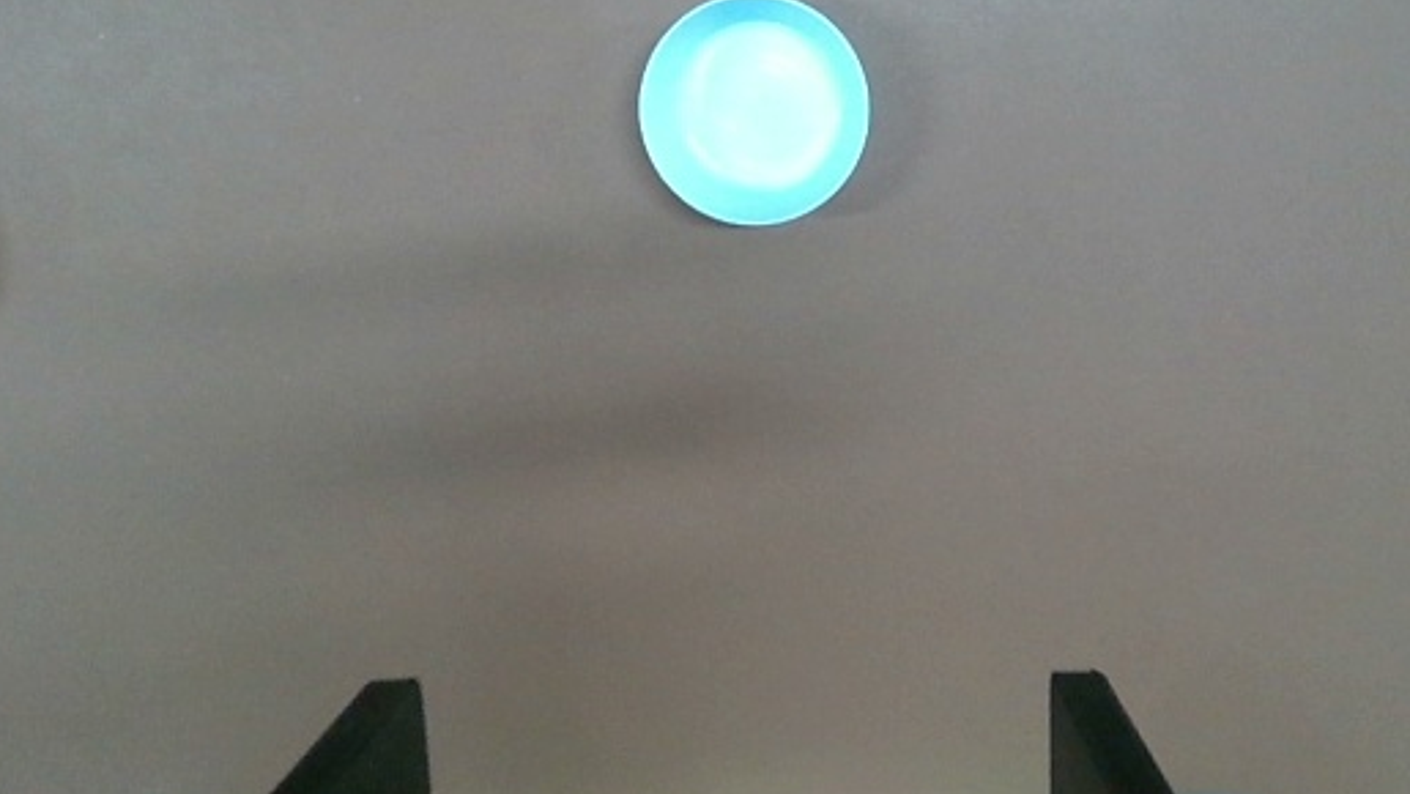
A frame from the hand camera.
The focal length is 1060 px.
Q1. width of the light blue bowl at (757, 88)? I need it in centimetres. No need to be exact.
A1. 12 cm

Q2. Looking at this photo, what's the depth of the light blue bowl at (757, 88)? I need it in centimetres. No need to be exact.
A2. 58 cm

